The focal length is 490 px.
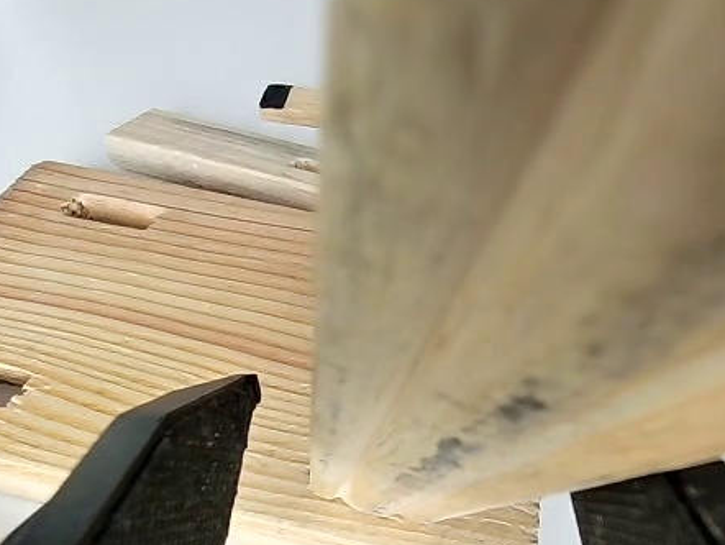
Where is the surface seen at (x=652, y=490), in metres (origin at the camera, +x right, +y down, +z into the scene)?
(0.037, 0.028, 0.059)

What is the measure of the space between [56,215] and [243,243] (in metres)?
0.078

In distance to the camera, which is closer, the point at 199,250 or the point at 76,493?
the point at 76,493

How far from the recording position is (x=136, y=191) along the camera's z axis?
23.4cm

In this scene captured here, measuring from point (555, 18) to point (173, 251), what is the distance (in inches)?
7.64

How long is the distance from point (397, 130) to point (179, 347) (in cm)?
14.8

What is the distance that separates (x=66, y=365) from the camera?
0.167m

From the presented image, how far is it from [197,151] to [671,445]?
253 millimetres

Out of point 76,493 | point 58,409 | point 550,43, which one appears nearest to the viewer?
point 550,43

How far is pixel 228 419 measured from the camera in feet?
0.276

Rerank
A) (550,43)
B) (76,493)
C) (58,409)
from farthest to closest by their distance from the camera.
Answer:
(58,409), (76,493), (550,43)

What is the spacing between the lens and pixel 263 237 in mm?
218

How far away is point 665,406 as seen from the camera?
0.170 feet

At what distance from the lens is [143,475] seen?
60mm

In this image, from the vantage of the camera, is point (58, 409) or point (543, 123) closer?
point (543, 123)

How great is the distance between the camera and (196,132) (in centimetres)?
27.9

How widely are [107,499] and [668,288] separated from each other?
2.45 inches

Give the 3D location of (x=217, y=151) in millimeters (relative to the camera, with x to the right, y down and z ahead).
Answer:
(-72, -59, 265)

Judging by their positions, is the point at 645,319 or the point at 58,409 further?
the point at 58,409

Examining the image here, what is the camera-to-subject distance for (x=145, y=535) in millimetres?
58

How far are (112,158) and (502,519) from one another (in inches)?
10.00

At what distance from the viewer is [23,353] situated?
0.555 ft

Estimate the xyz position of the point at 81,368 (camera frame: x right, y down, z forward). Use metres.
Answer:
(-0.092, 0.032, 0.166)
